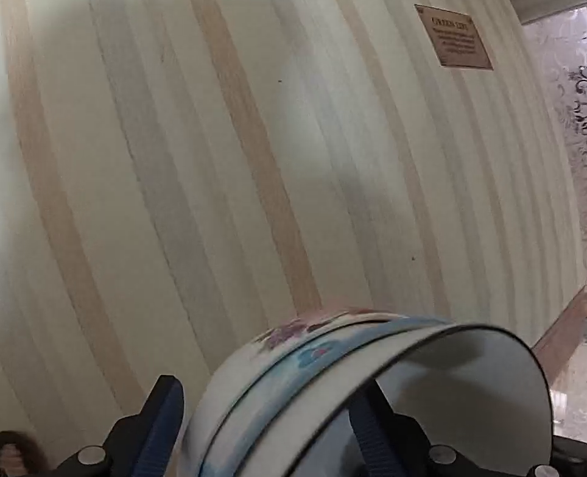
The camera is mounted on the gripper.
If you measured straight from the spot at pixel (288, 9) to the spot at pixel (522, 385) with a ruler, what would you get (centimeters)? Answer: 18.6 cm
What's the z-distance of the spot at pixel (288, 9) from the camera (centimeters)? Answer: 15.9 cm
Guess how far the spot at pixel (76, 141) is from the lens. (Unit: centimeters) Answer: 11.6 cm
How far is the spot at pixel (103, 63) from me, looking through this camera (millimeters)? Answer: 121 mm
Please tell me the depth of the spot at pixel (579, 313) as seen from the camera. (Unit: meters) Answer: 0.308 m
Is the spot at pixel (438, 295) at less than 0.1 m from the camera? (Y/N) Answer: N
